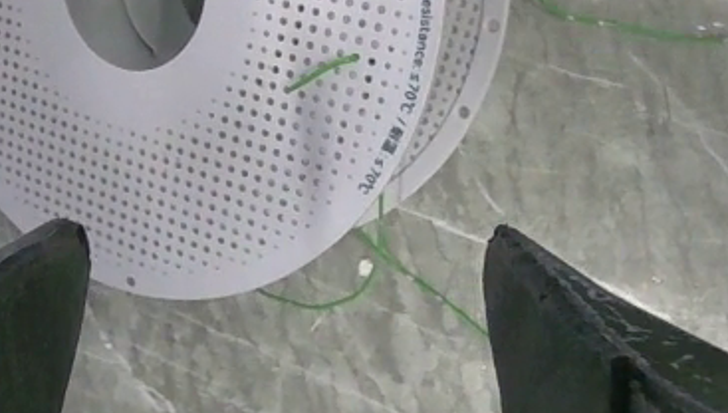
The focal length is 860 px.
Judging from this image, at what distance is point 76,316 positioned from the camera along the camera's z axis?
0.145 m

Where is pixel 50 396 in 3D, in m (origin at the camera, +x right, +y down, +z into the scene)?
(-0.048, 0.029, 0.131)

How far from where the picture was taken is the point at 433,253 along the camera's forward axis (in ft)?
1.149

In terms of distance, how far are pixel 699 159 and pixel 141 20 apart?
22.4 centimetres

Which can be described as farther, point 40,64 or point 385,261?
point 385,261

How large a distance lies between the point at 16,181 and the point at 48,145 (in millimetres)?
17

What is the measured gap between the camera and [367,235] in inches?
13.82

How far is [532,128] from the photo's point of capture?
35.0cm

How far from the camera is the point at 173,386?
0.351 m

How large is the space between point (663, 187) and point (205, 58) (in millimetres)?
199

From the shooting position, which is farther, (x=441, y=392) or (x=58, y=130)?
(x=441, y=392)

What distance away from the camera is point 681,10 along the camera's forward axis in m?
0.350

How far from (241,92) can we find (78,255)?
10.6cm

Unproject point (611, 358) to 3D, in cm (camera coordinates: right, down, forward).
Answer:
(2.5, 1.5, 9.0)

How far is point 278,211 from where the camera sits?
24.6 cm

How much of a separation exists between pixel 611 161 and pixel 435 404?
0.393 feet

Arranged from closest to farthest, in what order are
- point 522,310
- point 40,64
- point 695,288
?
point 522,310 → point 40,64 → point 695,288

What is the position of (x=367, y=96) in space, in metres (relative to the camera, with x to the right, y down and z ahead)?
(0.001, -0.029, 0.224)

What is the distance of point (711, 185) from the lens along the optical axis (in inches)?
13.73

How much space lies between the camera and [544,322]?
111mm

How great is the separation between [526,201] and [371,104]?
0.143 metres

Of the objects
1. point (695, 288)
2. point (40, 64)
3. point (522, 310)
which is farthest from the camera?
point (695, 288)

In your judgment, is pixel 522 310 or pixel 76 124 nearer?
pixel 522 310
